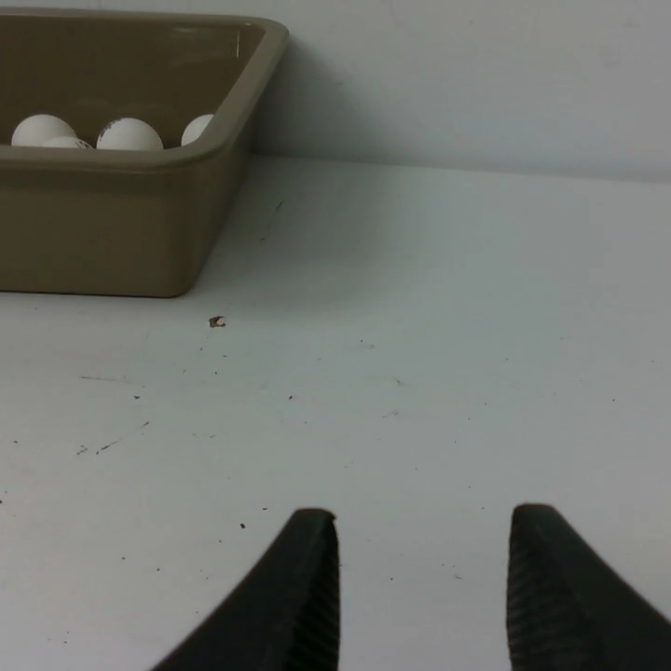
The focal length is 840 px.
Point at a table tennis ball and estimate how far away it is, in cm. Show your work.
Position in the image: (130, 133)
Edges: (100, 134), (157, 134)
Apparent size = 157 - 100 = 57 px
True size ≈ 3.4 cm
Depth = focal length · true size / apparent size = 840 · 3.4 / 57 = 50.1 cm
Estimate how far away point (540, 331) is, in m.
0.419
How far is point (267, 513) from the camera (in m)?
0.320
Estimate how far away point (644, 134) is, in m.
0.555
